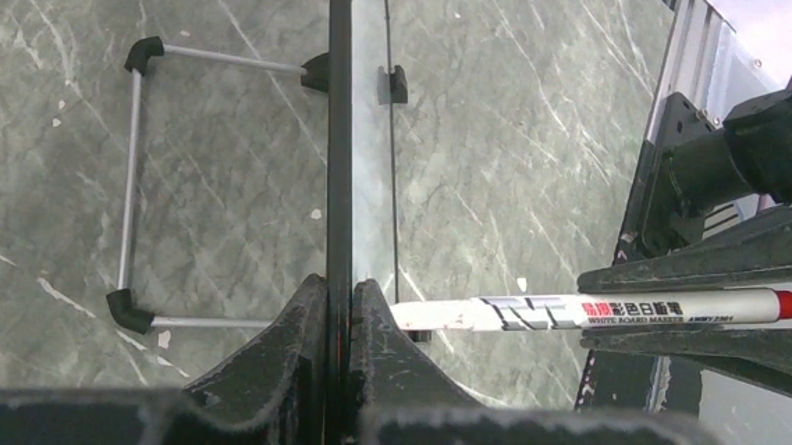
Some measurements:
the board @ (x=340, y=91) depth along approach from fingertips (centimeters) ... 3.2
